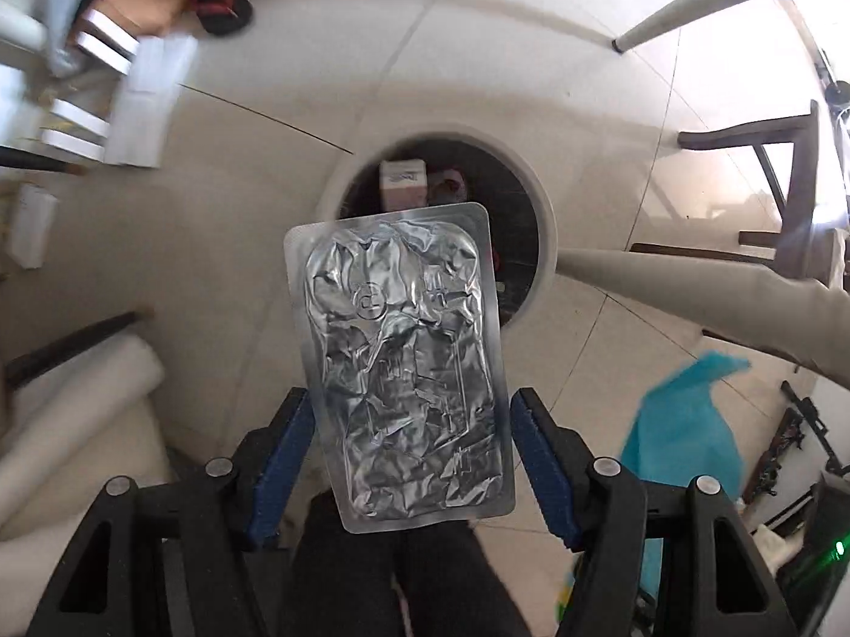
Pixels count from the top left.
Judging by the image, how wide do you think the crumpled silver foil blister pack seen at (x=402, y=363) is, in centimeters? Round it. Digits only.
7
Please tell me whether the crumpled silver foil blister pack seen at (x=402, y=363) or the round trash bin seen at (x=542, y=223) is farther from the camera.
round trash bin
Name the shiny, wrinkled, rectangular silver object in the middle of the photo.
A foil-backed pack
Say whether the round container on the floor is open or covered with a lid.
The round container is open at the top.
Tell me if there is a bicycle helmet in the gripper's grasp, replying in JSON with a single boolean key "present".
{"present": false}
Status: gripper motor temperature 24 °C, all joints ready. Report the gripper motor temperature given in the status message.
The gripper motor temperature is 24 °C.
